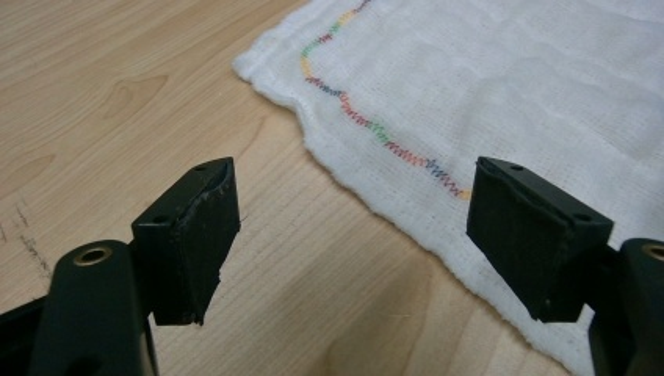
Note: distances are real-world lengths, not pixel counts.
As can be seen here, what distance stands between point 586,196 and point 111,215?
20.1 centimetres

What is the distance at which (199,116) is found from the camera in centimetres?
16.9

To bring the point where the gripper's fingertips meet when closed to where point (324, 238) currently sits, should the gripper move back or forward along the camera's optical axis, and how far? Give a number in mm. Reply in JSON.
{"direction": "forward", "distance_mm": 29}

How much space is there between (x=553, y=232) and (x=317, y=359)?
8.5 cm

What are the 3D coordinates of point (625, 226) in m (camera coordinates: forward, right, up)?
(0.134, 0.116, -0.015)

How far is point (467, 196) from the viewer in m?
0.14

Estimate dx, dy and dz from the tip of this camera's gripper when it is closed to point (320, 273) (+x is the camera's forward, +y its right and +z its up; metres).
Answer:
(0.023, -0.009, -0.037)

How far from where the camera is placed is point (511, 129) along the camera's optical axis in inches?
6.21

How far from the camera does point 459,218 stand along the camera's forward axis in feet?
0.45

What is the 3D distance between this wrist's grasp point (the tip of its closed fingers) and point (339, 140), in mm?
54

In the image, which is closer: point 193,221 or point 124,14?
point 193,221

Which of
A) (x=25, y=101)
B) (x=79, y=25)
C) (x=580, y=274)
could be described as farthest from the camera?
(x=79, y=25)

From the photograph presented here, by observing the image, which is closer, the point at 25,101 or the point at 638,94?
the point at 638,94

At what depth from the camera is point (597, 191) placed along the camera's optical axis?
141 mm

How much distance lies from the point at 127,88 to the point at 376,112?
133 millimetres

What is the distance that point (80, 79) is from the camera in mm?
185

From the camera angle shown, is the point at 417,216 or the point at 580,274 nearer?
the point at 580,274

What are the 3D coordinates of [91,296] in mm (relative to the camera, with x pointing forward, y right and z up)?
(57, -41, -18)

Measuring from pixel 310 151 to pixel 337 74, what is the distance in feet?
0.16

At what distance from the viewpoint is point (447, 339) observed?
11.8cm

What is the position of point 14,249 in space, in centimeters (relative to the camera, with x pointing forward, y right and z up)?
(14.0, -13.2, -2.6)

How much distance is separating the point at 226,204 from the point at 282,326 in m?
0.06

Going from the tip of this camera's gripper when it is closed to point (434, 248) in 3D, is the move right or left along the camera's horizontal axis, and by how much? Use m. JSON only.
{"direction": "right", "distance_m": 0.035}

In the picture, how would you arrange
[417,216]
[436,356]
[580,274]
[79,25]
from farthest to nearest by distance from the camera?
[79,25] → [417,216] → [436,356] → [580,274]

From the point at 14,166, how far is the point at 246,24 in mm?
138

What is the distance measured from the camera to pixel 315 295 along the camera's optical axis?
0.416 feet

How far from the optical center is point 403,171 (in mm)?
150
